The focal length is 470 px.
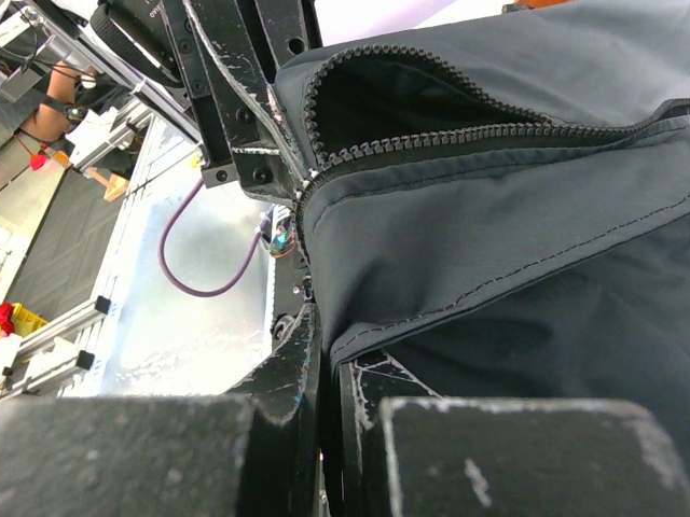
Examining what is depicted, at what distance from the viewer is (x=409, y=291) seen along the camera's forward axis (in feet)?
0.425

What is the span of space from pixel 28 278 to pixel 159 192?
3336 millimetres

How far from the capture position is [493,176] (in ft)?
0.514

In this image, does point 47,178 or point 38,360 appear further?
point 47,178

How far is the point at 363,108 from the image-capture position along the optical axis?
0.571 ft

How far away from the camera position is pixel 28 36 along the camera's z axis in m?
0.694

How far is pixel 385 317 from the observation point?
124 mm

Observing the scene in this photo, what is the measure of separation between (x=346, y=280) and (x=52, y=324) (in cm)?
92.7

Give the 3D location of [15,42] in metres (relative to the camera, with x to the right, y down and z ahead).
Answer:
(-0.507, -0.333, 0.702)

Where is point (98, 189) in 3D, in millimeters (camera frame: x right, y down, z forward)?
(-1972, -555, 3676)

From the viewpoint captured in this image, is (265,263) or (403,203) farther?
(265,263)

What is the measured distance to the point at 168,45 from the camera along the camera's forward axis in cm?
27.6

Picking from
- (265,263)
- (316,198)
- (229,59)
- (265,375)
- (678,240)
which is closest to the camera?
(265,375)

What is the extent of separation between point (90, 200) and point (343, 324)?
161.35 inches

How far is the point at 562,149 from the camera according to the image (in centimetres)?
17.0

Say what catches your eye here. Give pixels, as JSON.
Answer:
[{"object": "zipper", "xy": [486, 135]}]

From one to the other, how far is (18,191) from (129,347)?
5435 millimetres

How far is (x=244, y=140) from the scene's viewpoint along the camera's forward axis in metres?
0.228
